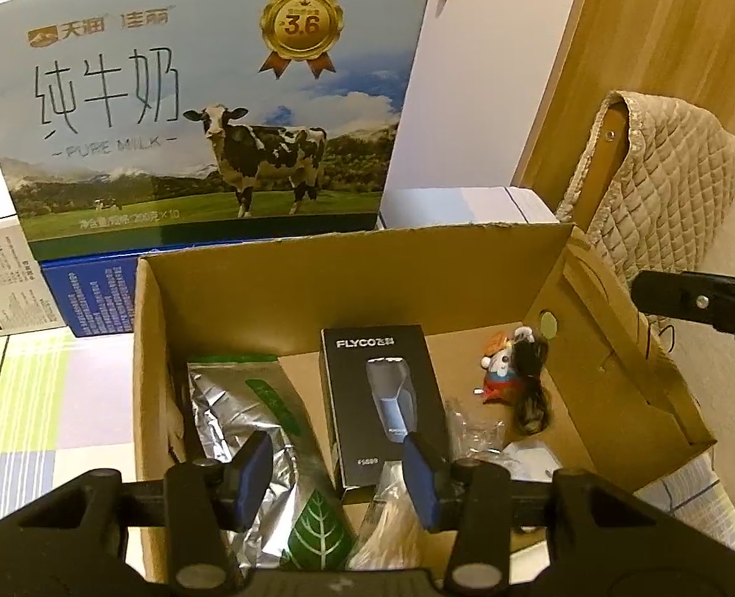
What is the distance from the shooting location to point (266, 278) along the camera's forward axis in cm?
31.0

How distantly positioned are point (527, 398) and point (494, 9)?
1.884 feet

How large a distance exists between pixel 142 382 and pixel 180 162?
14.5 cm

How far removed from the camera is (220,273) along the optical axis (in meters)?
0.293

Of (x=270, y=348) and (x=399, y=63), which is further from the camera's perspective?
(x=270, y=348)

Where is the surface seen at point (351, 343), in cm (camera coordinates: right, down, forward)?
(-1.2, 3.4, 34.8)

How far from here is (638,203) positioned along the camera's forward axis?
61.3cm

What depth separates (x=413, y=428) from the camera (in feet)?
1.016

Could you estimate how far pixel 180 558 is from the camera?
0.196ft

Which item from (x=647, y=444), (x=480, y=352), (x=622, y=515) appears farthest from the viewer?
(x=480, y=352)

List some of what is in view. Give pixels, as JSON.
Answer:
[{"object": "coiled black cable", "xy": [530, 382]}]

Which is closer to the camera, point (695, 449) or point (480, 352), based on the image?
point (695, 449)

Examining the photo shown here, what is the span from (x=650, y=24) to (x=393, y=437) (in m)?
0.605

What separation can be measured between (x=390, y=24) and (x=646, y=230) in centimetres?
58.5

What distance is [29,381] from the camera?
32.1 centimetres

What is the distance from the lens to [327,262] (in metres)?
0.316

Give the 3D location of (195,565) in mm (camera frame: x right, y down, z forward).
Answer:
(-25, 40, 59)

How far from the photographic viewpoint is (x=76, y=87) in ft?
0.706
